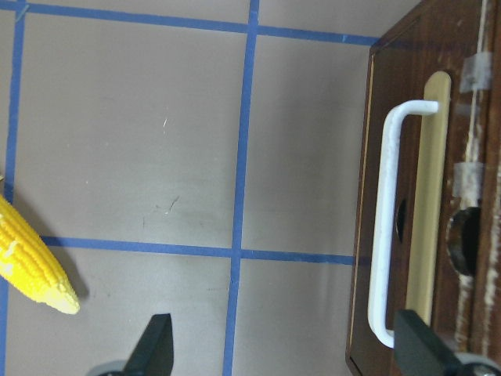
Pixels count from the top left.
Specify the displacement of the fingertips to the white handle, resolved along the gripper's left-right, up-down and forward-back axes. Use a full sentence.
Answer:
From the current fingertip position, the white handle is reached by moving 9.2 centimeters right, 10.2 centimeters up and 9.1 centimeters forward.
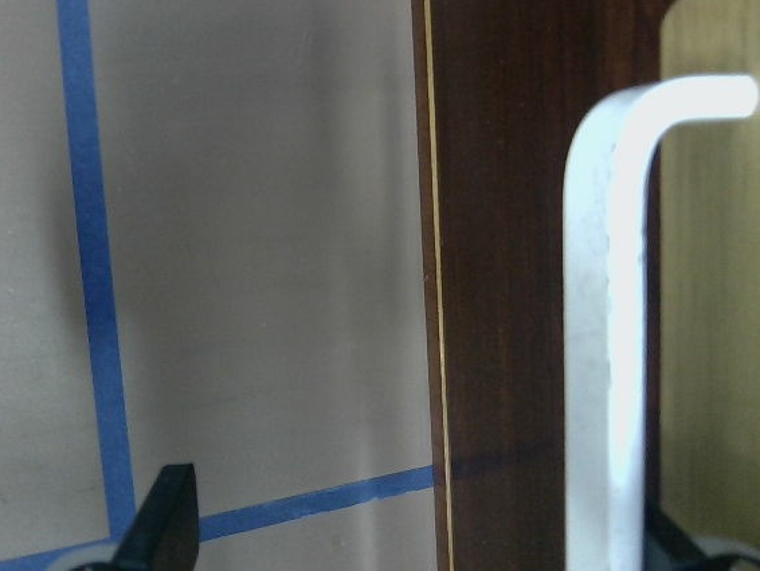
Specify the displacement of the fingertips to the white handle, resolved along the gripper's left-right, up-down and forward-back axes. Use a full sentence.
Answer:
From the current fingertip position, the white handle is reached by moving 4.3 centimeters right, 8.3 centimeters up and 2.9 centimeters back.
